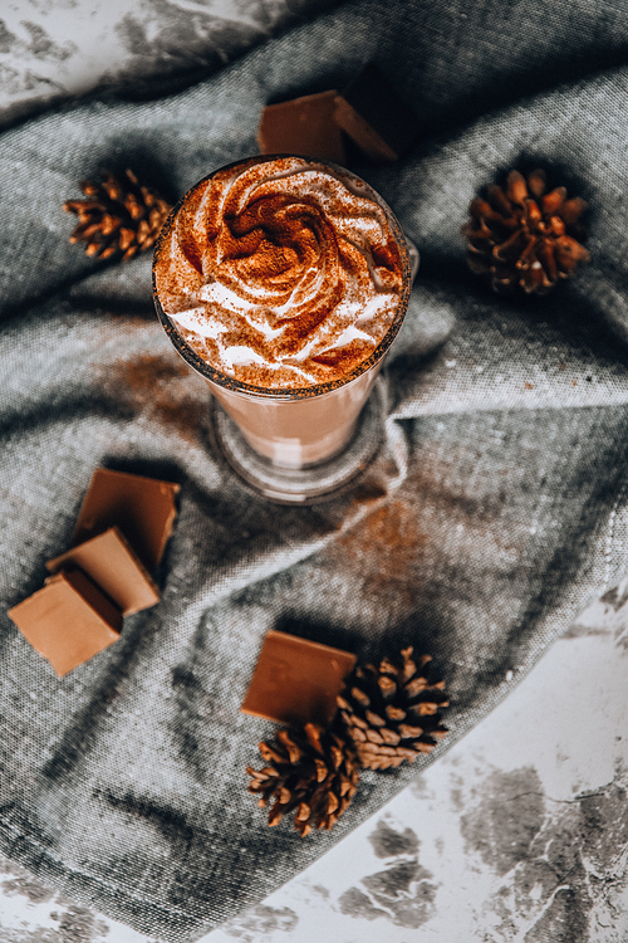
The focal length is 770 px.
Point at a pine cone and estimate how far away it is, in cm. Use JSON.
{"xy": [525, 234], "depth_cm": 28.9}
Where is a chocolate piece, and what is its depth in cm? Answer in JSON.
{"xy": [297, 680], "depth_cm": 30.6}
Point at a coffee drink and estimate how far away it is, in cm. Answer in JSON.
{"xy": [284, 298], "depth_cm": 21.4}
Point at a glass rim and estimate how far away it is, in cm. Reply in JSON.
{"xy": [285, 390], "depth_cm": 21.7}
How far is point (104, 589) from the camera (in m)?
0.311
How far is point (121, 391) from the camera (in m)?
0.328
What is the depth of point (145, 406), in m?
0.328
